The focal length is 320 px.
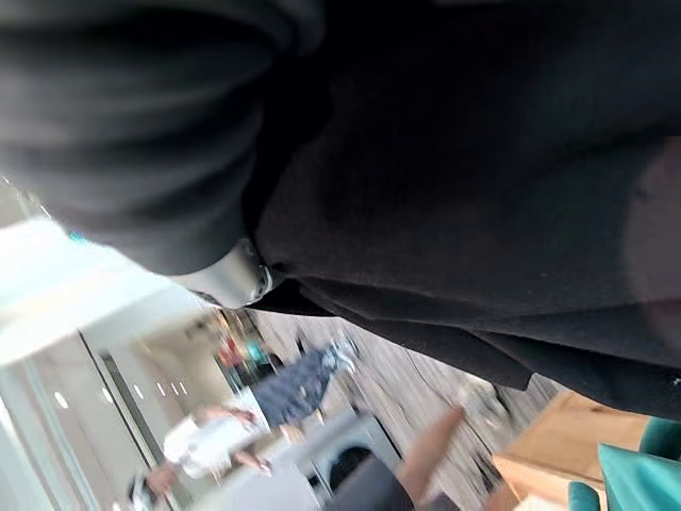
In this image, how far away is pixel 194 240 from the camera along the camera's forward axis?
8.4cm

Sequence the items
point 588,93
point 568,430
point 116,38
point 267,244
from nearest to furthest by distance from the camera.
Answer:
point 116,38, point 588,93, point 267,244, point 568,430

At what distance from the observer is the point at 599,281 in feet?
0.259

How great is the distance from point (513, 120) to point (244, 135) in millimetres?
62

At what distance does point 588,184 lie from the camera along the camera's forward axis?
7.3 cm

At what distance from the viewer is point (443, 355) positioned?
0.147 meters

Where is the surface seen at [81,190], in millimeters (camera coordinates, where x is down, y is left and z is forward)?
(-16, 51, 65)

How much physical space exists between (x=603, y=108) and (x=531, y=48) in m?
0.020

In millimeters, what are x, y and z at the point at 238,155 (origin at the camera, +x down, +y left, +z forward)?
(-26, 21, 73)

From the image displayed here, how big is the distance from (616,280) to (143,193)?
111 mm

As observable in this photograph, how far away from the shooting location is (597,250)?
2.98 inches

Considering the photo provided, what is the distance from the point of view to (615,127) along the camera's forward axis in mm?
64

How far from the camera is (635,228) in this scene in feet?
0.233

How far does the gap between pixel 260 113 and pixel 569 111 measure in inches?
2.69

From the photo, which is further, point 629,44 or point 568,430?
point 568,430

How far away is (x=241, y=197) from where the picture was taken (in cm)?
8.7

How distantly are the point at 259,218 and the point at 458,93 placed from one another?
0.061 metres

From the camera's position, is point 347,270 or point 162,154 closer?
point 162,154

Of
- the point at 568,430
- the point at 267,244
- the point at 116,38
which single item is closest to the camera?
the point at 116,38

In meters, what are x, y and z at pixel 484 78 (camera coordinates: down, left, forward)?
(-0.045, -0.036, 0.076)

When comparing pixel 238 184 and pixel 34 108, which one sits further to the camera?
pixel 238 184

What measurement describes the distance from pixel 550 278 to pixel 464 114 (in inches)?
1.85

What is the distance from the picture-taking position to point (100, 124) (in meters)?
0.053
